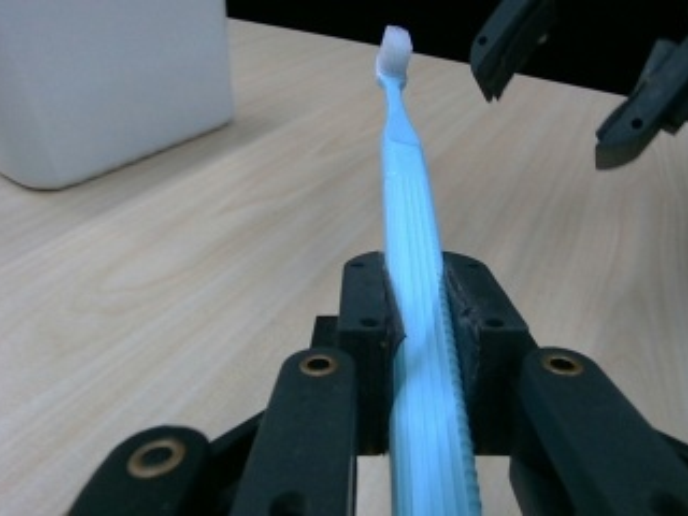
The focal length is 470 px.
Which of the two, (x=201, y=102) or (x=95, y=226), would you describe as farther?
(x=201, y=102)

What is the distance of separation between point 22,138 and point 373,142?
0.648ft

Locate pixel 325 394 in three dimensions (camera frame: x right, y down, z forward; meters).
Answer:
(-0.002, 0.018, 0.063)

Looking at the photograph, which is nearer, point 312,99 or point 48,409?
point 48,409

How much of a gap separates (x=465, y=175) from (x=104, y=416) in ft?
0.748

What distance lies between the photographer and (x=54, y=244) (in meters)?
0.222

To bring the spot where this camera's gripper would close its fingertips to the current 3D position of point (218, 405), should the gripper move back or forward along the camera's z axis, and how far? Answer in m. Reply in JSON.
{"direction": "forward", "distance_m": 0.043}

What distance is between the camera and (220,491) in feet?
0.205

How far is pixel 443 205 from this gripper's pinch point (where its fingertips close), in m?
0.157

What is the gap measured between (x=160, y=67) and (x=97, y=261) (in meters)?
0.124

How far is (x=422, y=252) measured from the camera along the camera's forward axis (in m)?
0.087

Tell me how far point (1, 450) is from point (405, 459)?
13.7 cm

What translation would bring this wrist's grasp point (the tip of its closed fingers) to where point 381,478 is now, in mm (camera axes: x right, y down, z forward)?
(-6, 55, 19)

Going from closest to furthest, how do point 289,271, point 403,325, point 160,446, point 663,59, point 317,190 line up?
1. point 160,446
2. point 403,325
3. point 663,59
4. point 289,271
5. point 317,190

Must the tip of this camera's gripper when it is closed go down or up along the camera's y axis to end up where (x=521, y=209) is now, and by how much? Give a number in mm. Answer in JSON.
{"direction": "up", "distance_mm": 35}

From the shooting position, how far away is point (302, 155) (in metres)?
0.302

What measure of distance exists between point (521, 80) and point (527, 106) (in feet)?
0.251

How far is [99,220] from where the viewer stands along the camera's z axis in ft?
0.785

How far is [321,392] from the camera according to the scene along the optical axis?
0.207 ft

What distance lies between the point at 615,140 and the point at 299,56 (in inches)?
16.10

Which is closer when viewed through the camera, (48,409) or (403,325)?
(403,325)

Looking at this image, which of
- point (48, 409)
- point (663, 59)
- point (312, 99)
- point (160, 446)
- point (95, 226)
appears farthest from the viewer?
point (312, 99)

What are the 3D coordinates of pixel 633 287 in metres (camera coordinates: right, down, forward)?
(0.134, 0.013, 0.207)

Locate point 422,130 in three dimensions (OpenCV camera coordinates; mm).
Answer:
(59, -95, 343)

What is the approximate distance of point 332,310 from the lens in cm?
19.1

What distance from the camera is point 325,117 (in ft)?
1.169

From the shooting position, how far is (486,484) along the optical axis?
127mm
